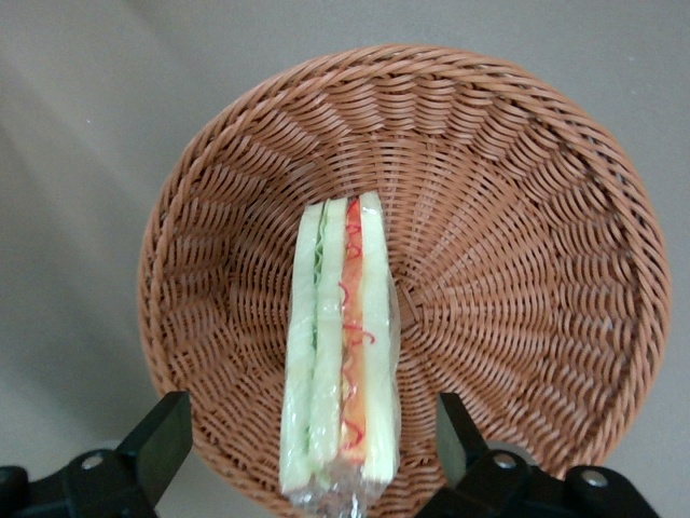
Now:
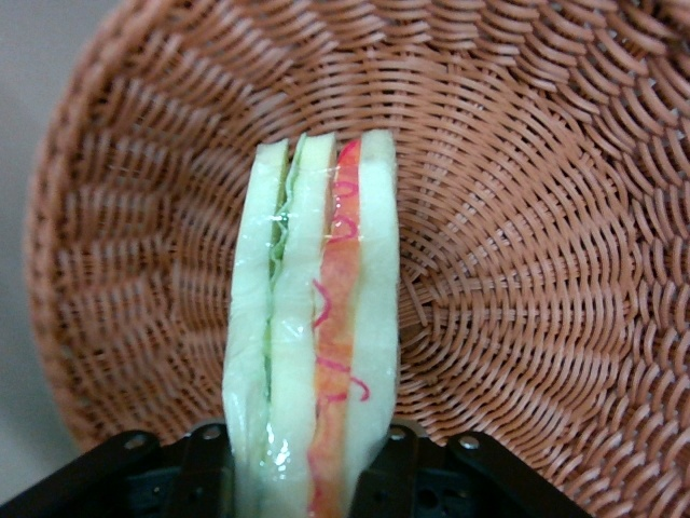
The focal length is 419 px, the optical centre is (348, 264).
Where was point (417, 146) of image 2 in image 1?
[408, 199]
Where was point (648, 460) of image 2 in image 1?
[568, 401]
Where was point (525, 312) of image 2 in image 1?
[485, 308]
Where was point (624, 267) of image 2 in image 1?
[549, 274]
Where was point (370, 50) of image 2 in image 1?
[373, 134]
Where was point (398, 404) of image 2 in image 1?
[400, 377]
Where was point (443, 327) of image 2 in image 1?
[430, 321]
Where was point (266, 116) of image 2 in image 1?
[301, 179]
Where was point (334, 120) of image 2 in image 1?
[350, 182]
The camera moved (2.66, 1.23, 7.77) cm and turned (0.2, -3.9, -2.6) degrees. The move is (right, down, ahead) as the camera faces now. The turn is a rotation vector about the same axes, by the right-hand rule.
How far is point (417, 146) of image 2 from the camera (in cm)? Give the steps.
In image 1: (408, 199)
Lens distortion: small
With the camera's turn undone = (408, 199) rotated by (-0.2, 3.9, 2.6) degrees = (440, 203)
Disparity in y = 203 - 146 = 57 px
Pixels from centre = 203 - 264 = -61 px
Depth = (focal length · move down - pixels from centre · move ahead) / disparity = (419 · 1.23 - (-61) · 7.77) / 57 = (515.37 - (-473.97)) / 57 = 989.34 / 57 = 17.4 cm
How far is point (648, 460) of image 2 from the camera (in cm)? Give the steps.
In image 1: (568, 401)
Lens distortion: small
With the camera's turn undone = (568, 401) rotated by (-0.2, 3.9, 2.6) degrees = (599, 419)
Disparity in x = 599 - 648 = -49 px
Pixels from centre = 599 - 348 = 251 px
Depth = (focal length · move right - pixels from centre · move ahead) / disparity = (419 · 2.66 - 251 · 7.77) / (-49) = (1114.54 - 1950.27) / (-49) = -835.73 / (-49) = 17.1 cm
